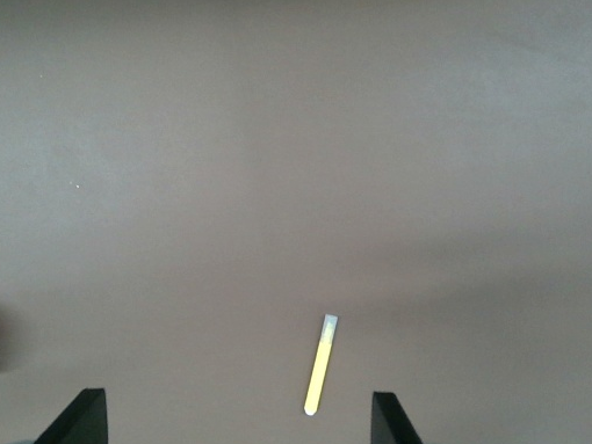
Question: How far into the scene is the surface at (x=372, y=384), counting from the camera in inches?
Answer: Around 23 inches.

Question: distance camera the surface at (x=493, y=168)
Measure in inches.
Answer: Around 22 inches.

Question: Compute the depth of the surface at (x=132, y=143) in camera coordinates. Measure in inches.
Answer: Around 21 inches.

